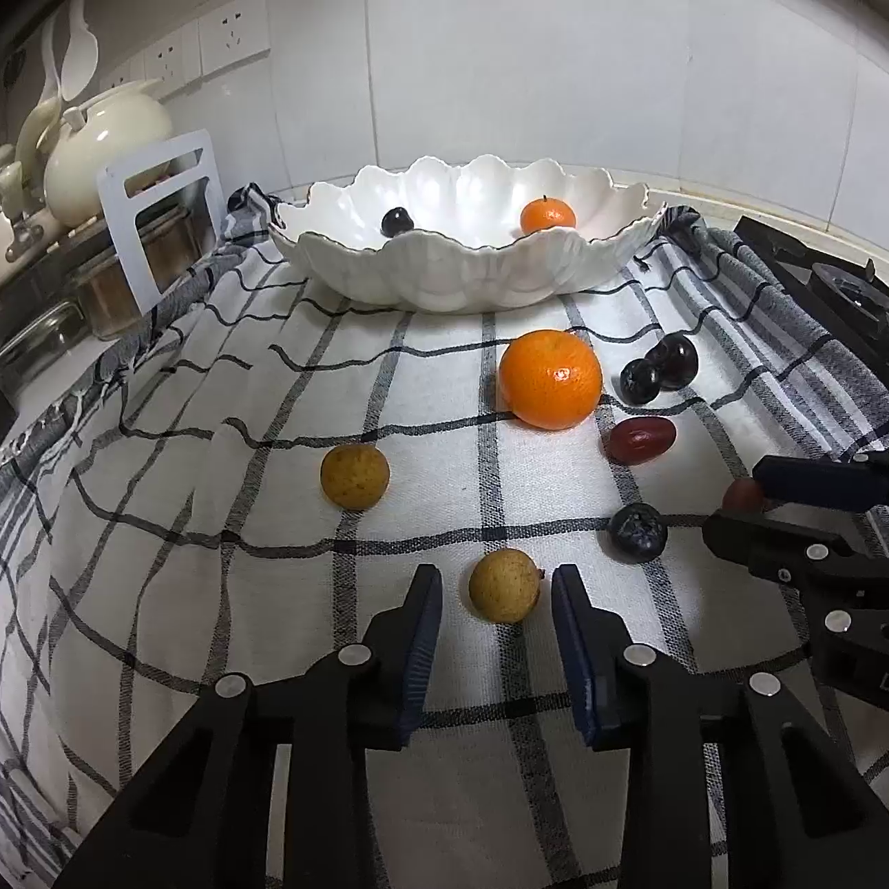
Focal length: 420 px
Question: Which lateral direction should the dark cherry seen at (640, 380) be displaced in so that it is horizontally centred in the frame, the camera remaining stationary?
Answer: left

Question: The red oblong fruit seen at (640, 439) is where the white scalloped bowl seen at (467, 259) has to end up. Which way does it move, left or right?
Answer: right

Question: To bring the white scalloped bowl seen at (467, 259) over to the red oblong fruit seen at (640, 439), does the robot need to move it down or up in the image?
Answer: down

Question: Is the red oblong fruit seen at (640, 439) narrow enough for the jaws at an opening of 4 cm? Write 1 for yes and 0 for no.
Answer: 1

